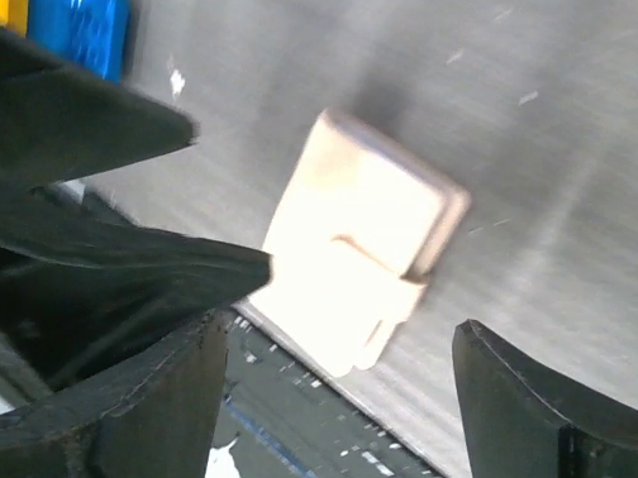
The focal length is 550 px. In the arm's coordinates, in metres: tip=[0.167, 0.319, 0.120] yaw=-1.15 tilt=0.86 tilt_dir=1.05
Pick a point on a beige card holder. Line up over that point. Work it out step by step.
Beige card holder: at (371, 210)
Going straight down, the gripper lands at: (480, 261)
Gap right in the image ≈ -0.041 m
Gap up in the image ≈ 0.021 m
Image right, in the arm's axes = (cos(yaw), sin(yaw)) = (cos(-1.15), sin(-1.15)) = (0.408, -0.913)
Image up, in the arm's axes = (-sin(yaw), cos(yaw)) = (0.913, 0.408)
Move = gap right * image right + gap up * image up = -0.041 * (0.408, -0.913) + 0.021 * (0.913, 0.408) = (0.002, 0.046) m
Goal = tip + move = (0.167, 0.319) + (0.002, 0.046) = (0.169, 0.365) m
Distance to move = sqrt(0.002^2 + 0.046^2) = 0.046 m
Lined up already (within 0.02 m)? 0.046 >= 0.02, so no
